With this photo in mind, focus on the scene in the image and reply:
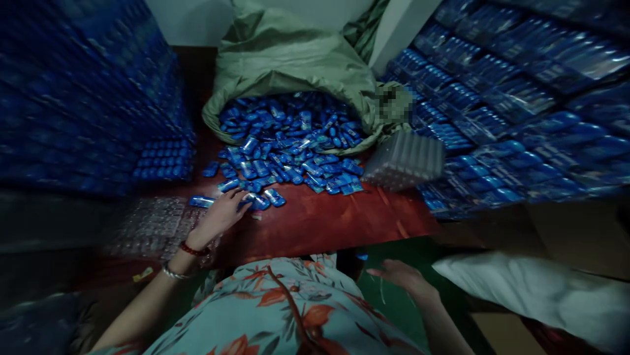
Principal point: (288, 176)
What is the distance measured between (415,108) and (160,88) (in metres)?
0.744

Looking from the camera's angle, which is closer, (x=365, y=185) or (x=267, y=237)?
(x=267, y=237)

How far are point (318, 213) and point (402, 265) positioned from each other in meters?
0.232

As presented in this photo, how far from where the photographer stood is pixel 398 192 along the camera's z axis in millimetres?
493

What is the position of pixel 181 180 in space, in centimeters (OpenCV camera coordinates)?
(-30.5, 1.4, 44.1)

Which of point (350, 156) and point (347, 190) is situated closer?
point (347, 190)

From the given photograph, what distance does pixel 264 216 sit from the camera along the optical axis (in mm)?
427

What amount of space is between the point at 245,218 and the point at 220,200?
121 millimetres

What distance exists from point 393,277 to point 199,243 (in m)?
0.418

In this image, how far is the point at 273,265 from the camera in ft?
1.004

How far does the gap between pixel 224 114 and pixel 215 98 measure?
0.055 meters

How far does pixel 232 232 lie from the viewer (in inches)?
15.82

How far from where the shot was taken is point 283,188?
0.478m

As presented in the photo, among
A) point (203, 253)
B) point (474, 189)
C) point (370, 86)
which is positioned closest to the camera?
point (203, 253)

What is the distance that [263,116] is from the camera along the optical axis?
448mm

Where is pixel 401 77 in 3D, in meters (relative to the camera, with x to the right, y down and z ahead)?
(0.407, -0.473, 0.558)

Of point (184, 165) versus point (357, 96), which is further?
point (184, 165)

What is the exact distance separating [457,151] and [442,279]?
1240mm

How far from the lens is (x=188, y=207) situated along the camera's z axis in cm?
41.6

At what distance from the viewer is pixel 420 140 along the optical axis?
1.291ft

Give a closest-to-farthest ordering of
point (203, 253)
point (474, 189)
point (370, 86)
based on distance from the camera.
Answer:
point (203, 253) → point (474, 189) → point (370, 86)

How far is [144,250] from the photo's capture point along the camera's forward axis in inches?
13.88

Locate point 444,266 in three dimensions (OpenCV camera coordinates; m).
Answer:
(0.942, 0.724, 0.939)
